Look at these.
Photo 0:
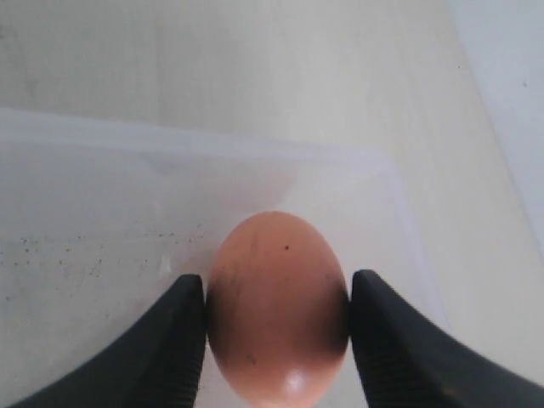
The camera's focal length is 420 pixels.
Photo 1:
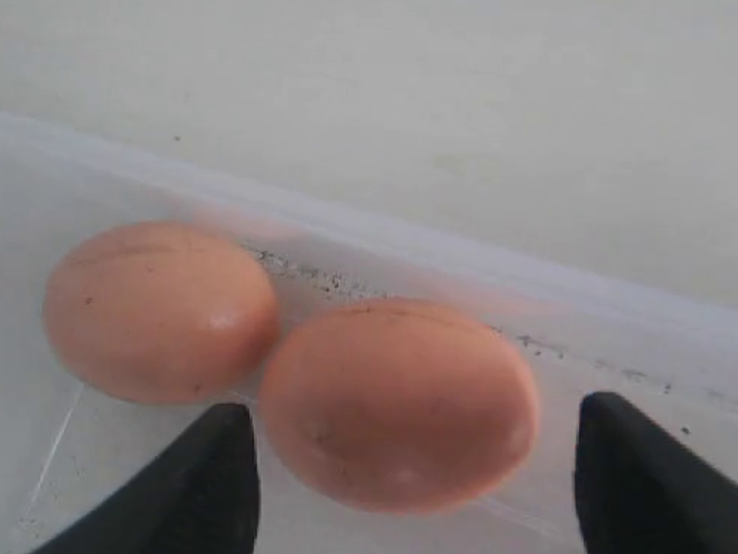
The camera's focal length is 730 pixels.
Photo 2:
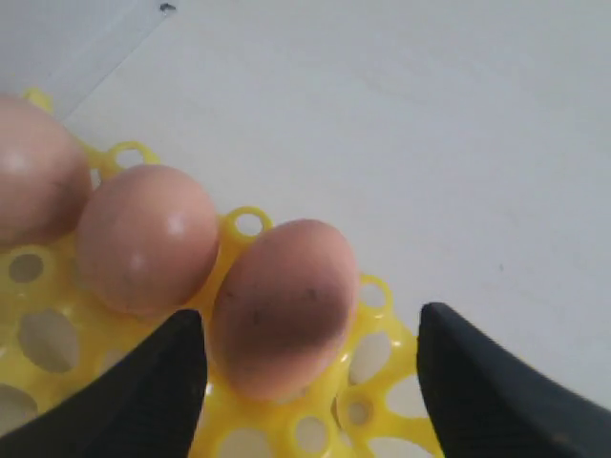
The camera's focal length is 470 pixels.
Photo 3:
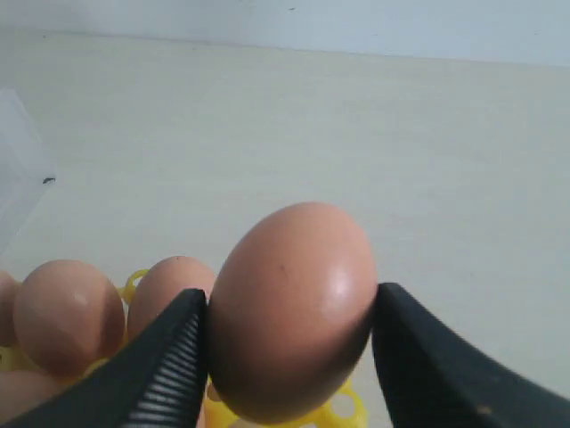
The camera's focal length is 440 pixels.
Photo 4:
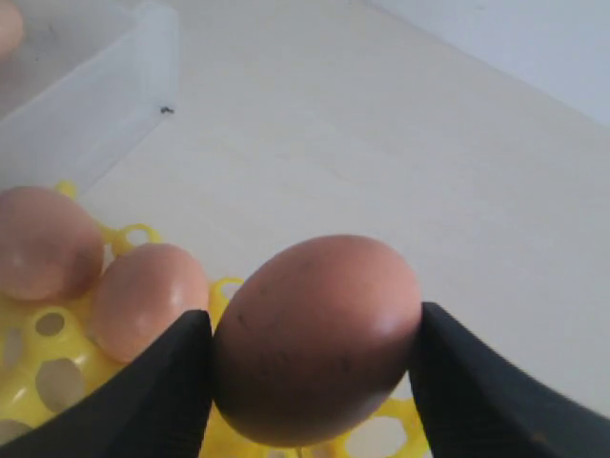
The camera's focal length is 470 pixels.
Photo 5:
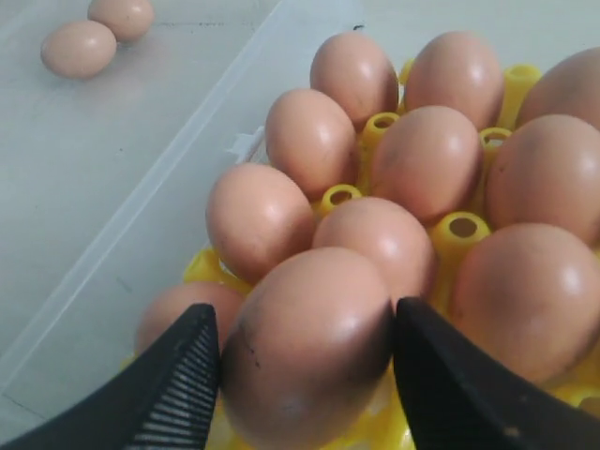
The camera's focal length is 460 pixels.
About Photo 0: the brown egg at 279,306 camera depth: 0.101 meters
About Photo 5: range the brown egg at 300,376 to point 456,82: 0.143 meters
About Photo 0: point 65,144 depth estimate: 0.134 meters
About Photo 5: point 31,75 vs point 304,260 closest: Point 304,260
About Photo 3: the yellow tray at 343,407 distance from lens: 0.196 meters
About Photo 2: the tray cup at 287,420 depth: 0.150 meters
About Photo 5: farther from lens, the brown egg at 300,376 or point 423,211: Point 423,211
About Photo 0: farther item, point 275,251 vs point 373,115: Point 373,115
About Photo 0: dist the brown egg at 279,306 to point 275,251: 0.014 meters
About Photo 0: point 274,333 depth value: 0.099 meters
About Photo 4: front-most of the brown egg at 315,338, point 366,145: The brown egg at 315,338
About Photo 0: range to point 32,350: 0.109 meters
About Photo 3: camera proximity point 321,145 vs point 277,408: Point 277,408
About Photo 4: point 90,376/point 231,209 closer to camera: Point 90,376
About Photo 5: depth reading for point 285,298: 0.108 meters
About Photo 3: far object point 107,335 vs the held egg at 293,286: Point 107,335
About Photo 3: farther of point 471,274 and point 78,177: Point 78,177
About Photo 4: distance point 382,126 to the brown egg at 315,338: 0.271 meters
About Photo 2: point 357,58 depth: 0.262 meters
